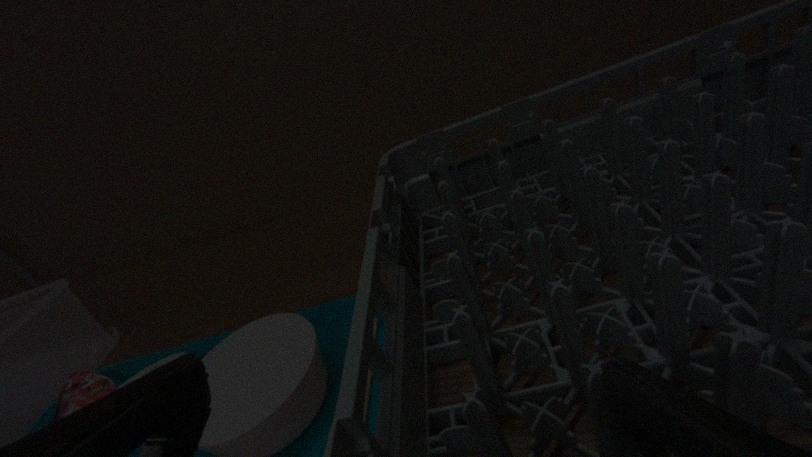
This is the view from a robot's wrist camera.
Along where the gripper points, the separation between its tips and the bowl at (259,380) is 15.7cm.
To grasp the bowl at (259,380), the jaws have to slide left.
